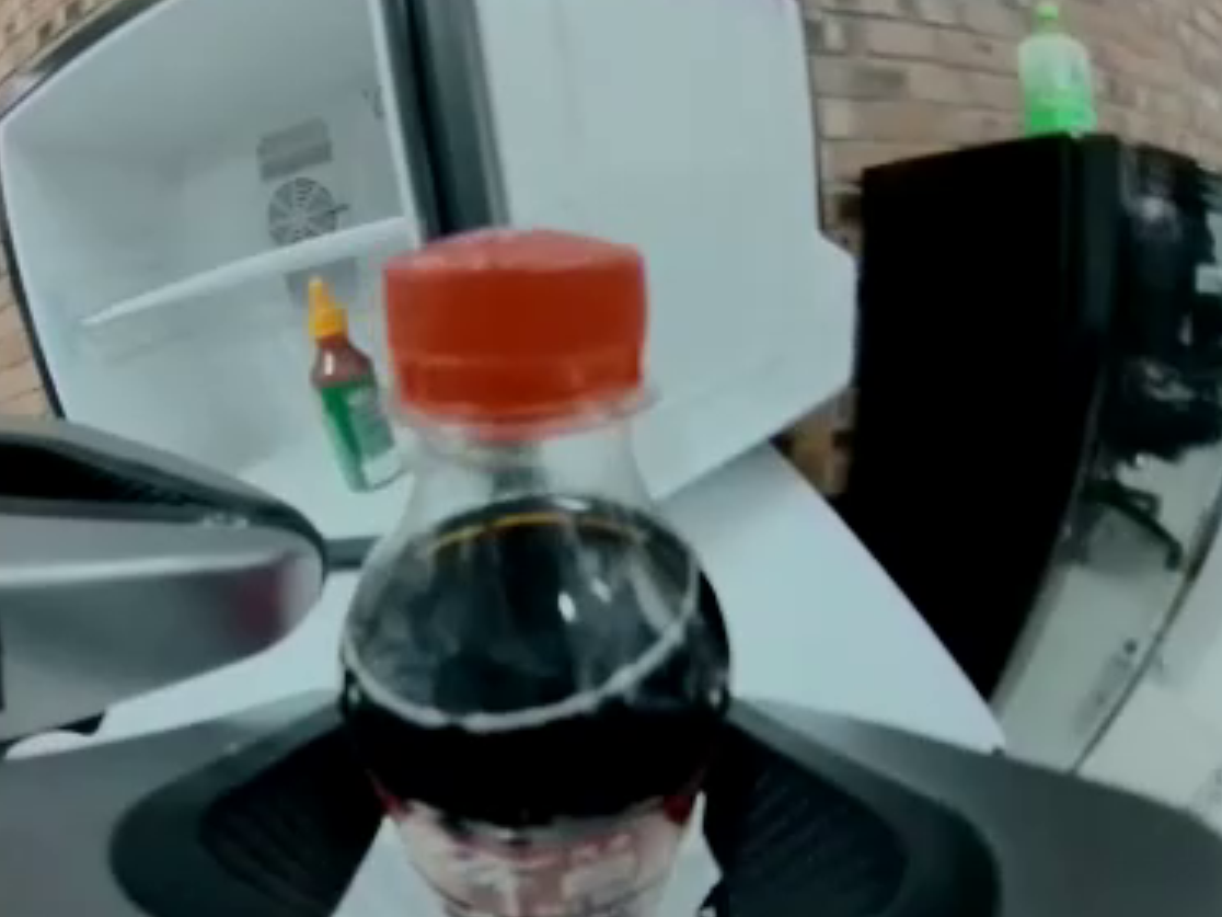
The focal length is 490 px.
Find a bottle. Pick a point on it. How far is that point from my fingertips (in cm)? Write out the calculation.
Where the fingertips would meet: at (510, 694), depth ≈ 10.7 cm
Bottle: at (346, 382), depth ≈ 37.5 cm
Ahead = object depth − fingertip depth = 37.5 − 10.7 = 26.8 cm
Right of the fingertips ≈ -14.7 cm
Down from the fingertips ≈ -11.6 cm
Straight-line distance = √(ahead² + right² + down²) = √(26.8² + (-14.7)² + (-11.6)²) = 32.7 cm
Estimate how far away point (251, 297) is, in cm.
50.5
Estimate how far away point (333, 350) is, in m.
0.37
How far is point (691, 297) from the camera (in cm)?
34.4
